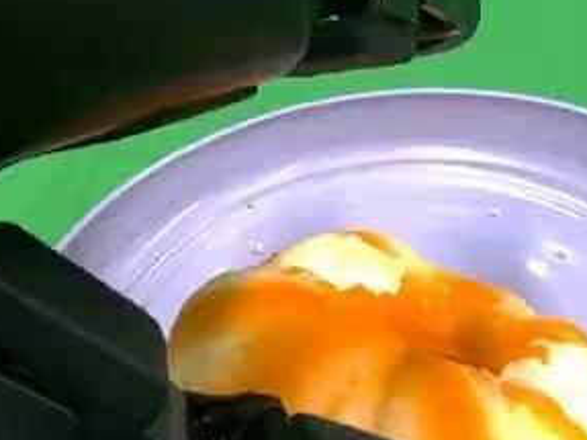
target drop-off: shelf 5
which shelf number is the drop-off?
Shelf 5
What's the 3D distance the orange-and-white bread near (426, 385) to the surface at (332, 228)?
The surface at (332, 228) lies at a distance from the orange-and-white bread near (426, 385) of about 9.8 centimetres.
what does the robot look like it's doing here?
Picking up or placing food
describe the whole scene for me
A black gripper reaches in from the left over a shiny light purple dish. An orange and pale yellow item that looks like bread sits in the dish. The surface behind it is plain green.
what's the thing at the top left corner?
Black gripper finger
